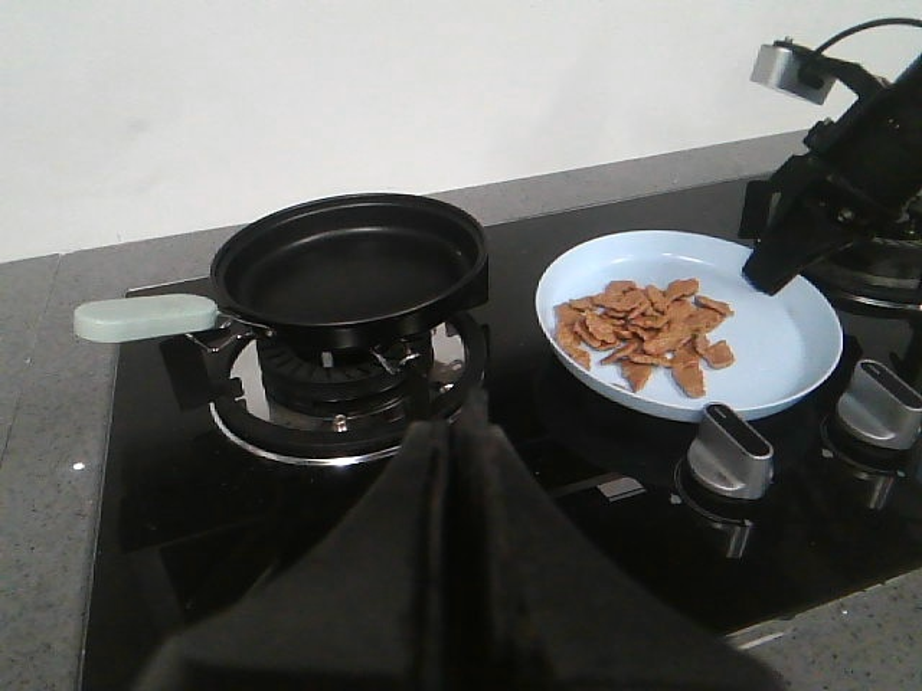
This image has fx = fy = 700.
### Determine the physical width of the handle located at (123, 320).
2.1 cm

